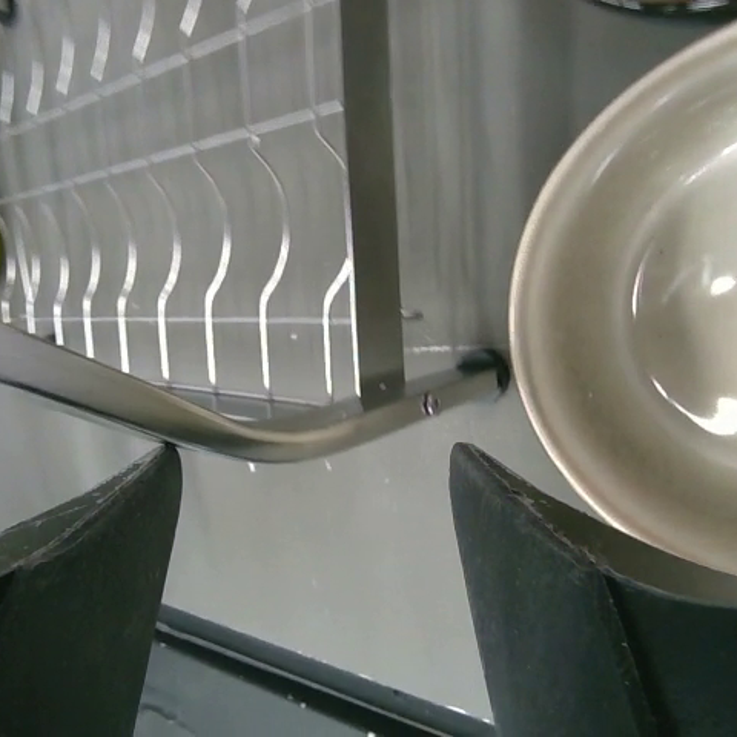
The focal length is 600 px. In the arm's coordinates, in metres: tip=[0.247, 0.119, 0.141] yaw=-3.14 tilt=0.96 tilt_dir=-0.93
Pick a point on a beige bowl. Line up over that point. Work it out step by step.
Beige bowl: at (699, 294)
Spot straight below the gripper: (520, 386)
Gap right in the picture ≈ 0.061 m
Gap up in the picture ≈ 0.040 m
Picture right, in the arm's axes = (cos(yaw), sin(yaw)) = (cos(-3.14), sin(-3.14)) = (-1.000, -0.002)
Picture up, in the arm's axes = (-sin(yaw), cos(yaw)) = (0.002, -1.000)
Move = gap right × picture right + gap up × picture up = 0.061 × (-1.000, -0.002) + 0.040 × (0.002, -1.000) = (-0.061, -0.040) m
Goal = tip + move = (0.247, 0.119) + (-0.061, -0.040) = (0.186, 0.079) m
Length of the move = √((-0.061)² + (-0.040)²) = 0.073 m
Already lined up (within 0.02 m)? 0.073 ≥ 0.02, so no
